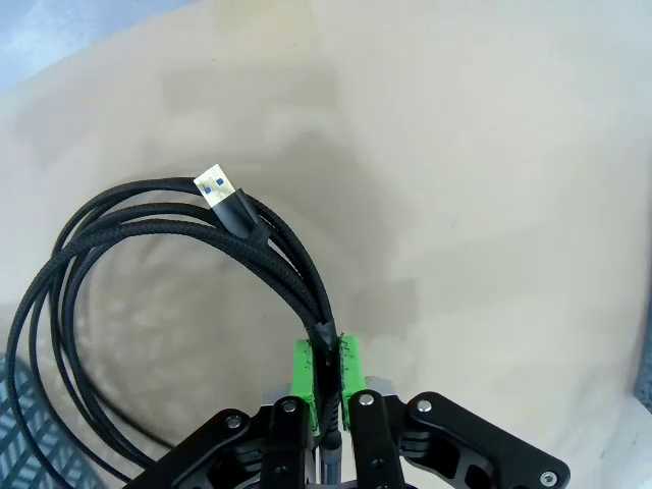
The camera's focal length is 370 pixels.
Work out how much farther the spot at pixel 598,428 lies from the camera than the spot at pixel 543,167 does. Give it in cm. Roughly is fine.

approximately 6 centimeters

Please compare the spot at pixel 370,159 and the spot at pixel 581,405 and say which is nearer to the camera.

the spot at pixel 370,159

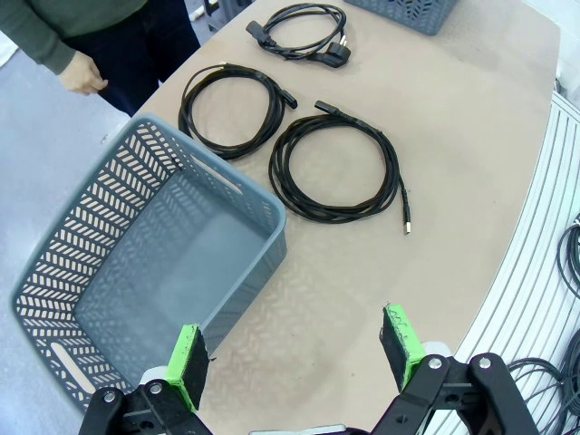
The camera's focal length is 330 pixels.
Work out how much farther the spot at pixel 284,29 lies from the camera than the spot at pixel 276,353 does. Give it in cm. Roughly is fine.

approximately 15 centimeters

Please compare the spot at pixel 362,401 and the larger coil near 335,168 and say which is nearer to the camera.

the spot at pixel 362,401

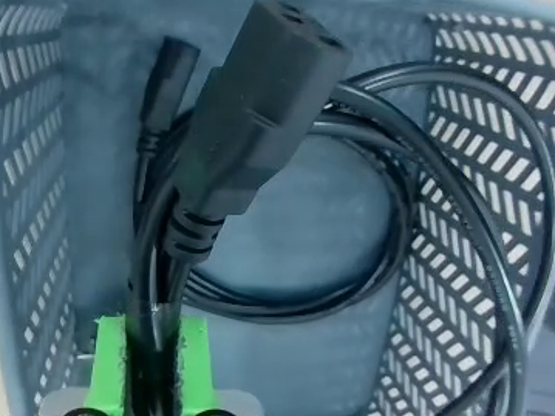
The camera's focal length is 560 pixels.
Please compare the spot at pixel 340,206 and the spot at pixel 81,87 and say which is nearer to the camera.

the spot at pixel 81,87

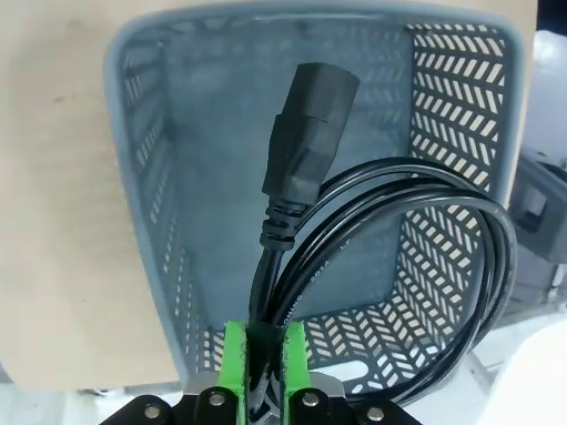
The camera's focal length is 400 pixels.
Please compare the basket near 154,243 and the spot at pixel 7,110 and say which is nearer to the camera.

the basket near 154,243

